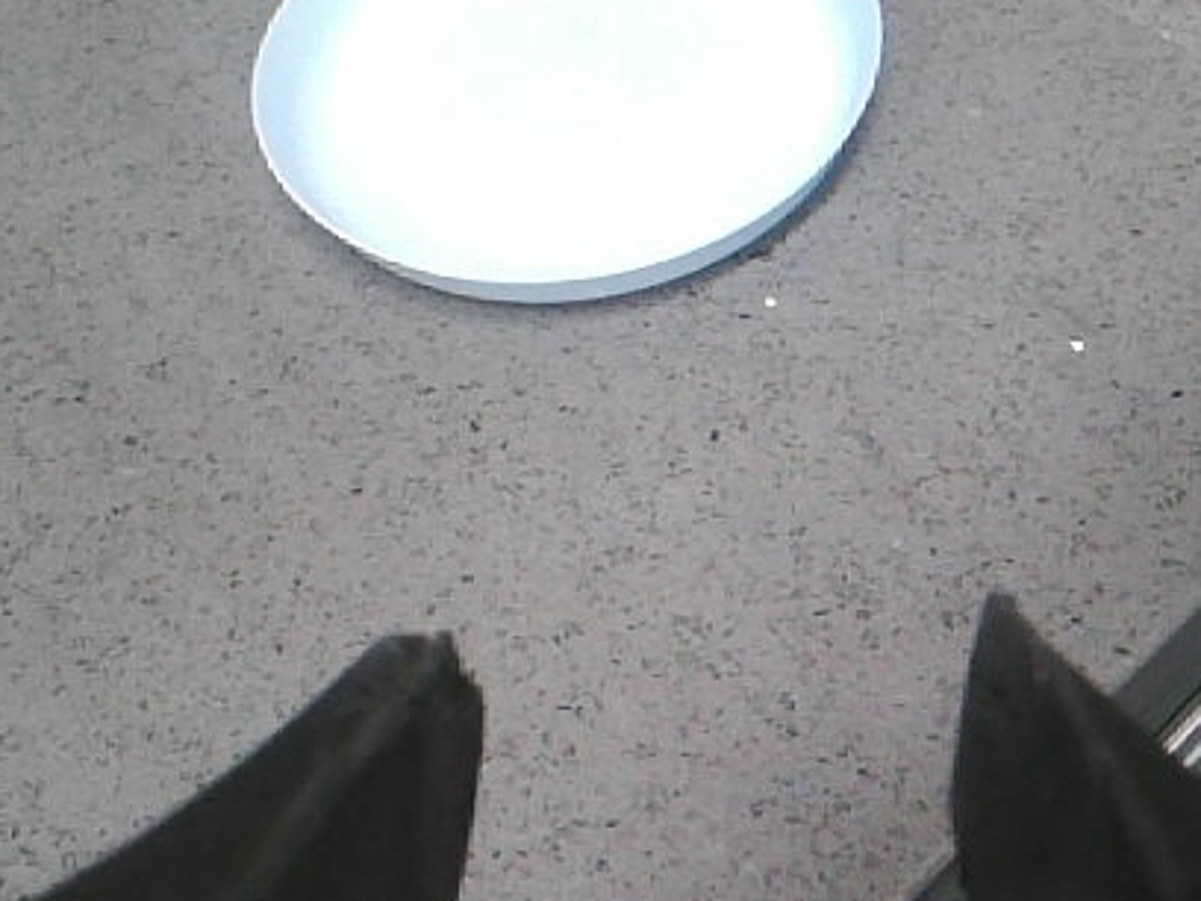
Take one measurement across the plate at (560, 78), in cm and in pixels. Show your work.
True span ~ 18.0 cm
Opposite edges: (253, 112), (879, 42)
Span in the image = sqrt((879 - 253)**2 + (112 - 42)**2) = 630 px
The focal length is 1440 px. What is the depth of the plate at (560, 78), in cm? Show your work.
Distance from the camera = focal length * true span / span in the image = 1440 * 18.0 / 630 = 41.1 cm
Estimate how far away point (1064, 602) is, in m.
0.328
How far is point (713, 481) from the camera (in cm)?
35.4
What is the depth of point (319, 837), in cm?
8.7
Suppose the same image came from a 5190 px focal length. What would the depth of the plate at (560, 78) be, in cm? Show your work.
Distance from the camera = focal length * true span / span in the image = 5190 * 18.0 / 630 = 148.3 cm
